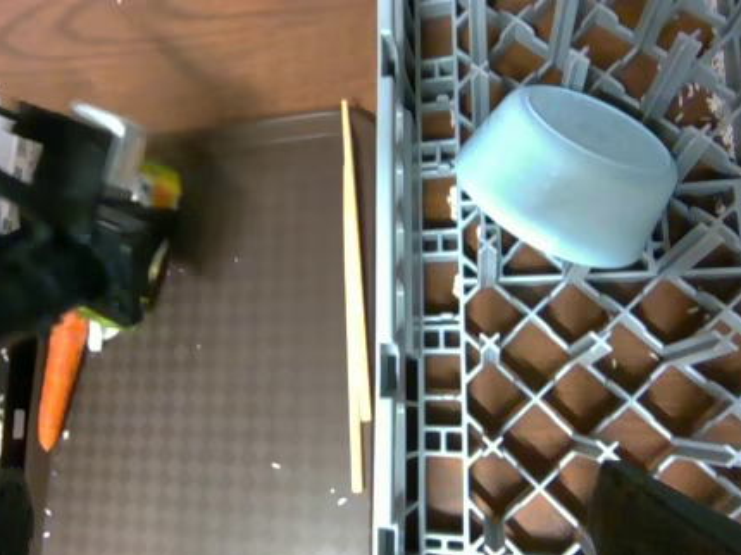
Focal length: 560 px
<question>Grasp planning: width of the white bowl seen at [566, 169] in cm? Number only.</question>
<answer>10.2</answer>
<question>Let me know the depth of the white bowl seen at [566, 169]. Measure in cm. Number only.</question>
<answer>26.8</answer>
